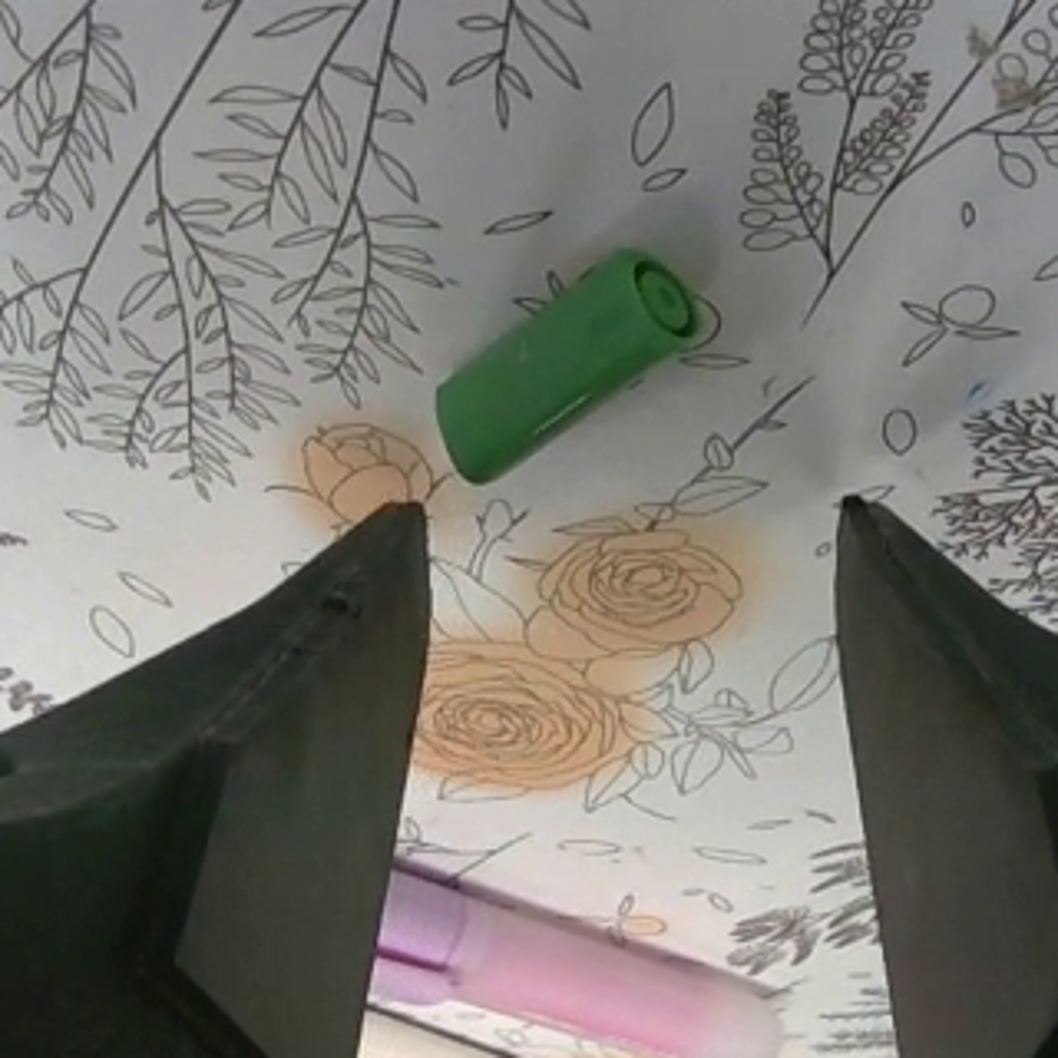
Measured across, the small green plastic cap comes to 1 centimetre.
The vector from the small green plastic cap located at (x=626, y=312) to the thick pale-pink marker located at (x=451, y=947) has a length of 15 centimetres.
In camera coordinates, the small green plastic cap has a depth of 13 centimetres.
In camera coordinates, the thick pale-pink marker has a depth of 23 centimetres.
